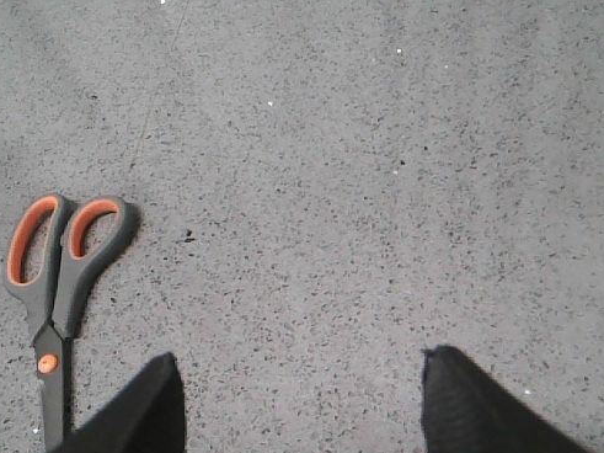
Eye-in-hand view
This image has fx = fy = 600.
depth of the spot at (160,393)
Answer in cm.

9.5

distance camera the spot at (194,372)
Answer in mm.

302

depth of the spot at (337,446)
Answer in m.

0.263

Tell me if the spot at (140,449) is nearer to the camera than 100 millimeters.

yes

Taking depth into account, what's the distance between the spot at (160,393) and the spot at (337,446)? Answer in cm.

18.6

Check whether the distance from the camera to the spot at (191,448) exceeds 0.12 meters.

yes

